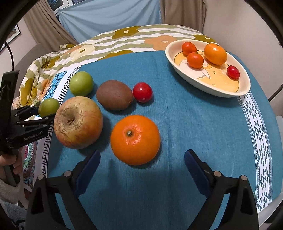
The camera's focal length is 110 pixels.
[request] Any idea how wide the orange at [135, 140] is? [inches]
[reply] 2.1 in.
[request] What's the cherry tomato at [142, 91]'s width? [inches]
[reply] 1.1 in.
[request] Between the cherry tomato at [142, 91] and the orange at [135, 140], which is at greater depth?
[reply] The cherry tomato.
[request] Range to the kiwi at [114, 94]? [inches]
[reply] 5.8 in.
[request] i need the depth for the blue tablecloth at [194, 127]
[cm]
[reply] 14.2 cm.
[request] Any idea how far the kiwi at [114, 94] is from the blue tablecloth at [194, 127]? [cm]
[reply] 12.3 cm.
